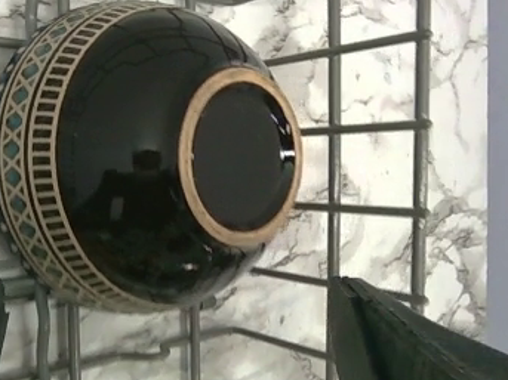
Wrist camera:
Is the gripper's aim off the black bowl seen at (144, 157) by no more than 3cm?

yes

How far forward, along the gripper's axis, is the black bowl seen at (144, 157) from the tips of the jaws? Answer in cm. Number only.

3.3

